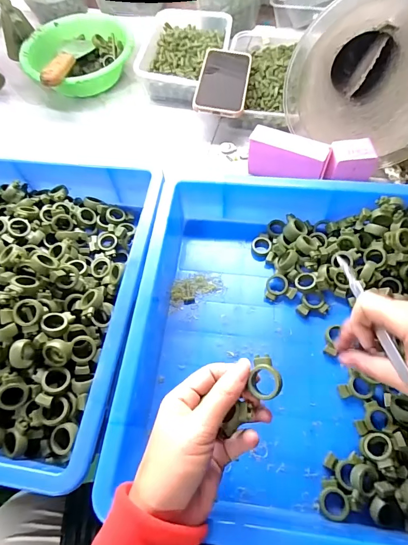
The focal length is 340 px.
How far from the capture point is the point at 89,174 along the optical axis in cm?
46.7

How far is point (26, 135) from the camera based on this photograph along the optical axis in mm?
606

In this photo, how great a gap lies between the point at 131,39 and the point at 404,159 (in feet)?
1.67

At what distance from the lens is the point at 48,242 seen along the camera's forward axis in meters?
0.46

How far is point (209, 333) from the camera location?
41.6cm

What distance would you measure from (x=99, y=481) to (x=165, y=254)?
0.784 feet

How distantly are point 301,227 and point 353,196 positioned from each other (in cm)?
7.1

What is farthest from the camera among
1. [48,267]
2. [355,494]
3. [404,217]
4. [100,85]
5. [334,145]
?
[100,85]

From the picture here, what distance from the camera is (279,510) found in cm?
32.6

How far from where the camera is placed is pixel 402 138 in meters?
0.48

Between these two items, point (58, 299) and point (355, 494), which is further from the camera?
point (58, 299)

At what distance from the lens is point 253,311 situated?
0.42 metres

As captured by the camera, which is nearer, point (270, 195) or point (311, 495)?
point (311, 495)

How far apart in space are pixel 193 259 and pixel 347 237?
0.20m

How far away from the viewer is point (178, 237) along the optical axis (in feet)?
1.51

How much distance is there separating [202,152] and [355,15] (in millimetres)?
269

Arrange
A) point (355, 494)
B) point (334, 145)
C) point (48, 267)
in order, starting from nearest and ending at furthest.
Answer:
1. point (355, 494)
2. point (48, 267)
3. point (334, 145)

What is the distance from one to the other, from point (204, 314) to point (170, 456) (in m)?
0.20

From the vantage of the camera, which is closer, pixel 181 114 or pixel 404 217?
pixel 404 217

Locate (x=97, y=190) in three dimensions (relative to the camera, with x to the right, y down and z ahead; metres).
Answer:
(-0.156, -0.119, 0.497)

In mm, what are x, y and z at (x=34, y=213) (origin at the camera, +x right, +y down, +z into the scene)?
(-228, -78, 457)

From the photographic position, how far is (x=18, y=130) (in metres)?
0.61

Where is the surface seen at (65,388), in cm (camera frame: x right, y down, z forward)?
(-13.6, 11.3, 33.3)
